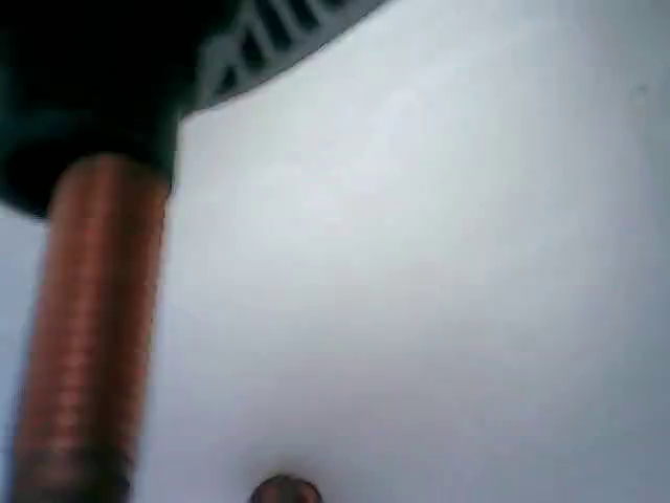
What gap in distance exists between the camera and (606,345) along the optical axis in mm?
310

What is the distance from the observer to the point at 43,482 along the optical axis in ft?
0.245

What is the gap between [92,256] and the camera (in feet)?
0.263

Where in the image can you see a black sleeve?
(94, 105)

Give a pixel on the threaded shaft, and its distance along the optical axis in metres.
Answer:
(94, 315), 0.079 metres

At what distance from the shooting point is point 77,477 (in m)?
0.075

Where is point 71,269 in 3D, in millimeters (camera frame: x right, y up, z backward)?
(-43, -4, -80)

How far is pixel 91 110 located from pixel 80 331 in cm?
3.8

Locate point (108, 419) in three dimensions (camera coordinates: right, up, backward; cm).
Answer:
(-3.6, -2.8, -7.8)

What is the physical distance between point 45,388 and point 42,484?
0.015 m

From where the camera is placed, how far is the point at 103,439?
0.077 metres

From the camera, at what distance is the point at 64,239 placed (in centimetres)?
8.1

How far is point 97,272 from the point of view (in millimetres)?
80

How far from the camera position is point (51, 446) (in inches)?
2.97
